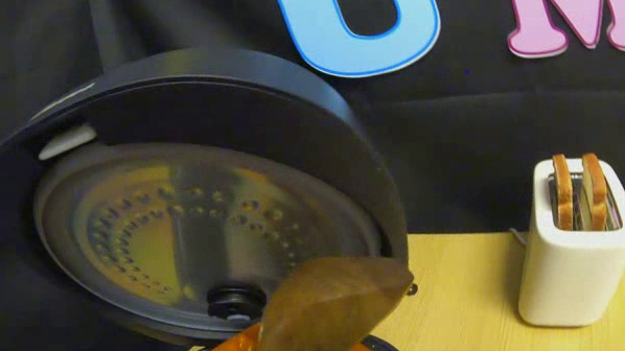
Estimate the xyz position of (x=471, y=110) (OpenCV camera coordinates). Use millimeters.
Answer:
(285, -130, 543)

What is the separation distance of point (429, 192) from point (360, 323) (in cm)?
60.7

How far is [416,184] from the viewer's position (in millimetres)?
647

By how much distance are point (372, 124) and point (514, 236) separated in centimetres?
35.8

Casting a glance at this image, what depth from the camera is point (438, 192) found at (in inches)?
25.46

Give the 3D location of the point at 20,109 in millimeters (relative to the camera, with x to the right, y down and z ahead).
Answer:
(-721, -192, 587)

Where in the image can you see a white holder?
[576,241]

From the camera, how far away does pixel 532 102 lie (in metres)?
0.49

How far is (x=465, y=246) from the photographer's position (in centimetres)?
54.5

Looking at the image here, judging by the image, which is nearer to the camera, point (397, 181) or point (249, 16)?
point (249, 16)

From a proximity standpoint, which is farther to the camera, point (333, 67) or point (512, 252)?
point (333, 67)

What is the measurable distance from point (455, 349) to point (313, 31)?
0.61 m

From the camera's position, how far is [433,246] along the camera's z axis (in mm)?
575

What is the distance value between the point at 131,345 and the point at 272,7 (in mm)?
1068

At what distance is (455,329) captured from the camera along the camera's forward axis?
1.229 ft

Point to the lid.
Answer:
[200, 231]

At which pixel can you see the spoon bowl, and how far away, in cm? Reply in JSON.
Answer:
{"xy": [326, 324], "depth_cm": 8.3}

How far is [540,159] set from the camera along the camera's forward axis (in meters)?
0.53

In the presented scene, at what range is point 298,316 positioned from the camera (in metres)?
0.08
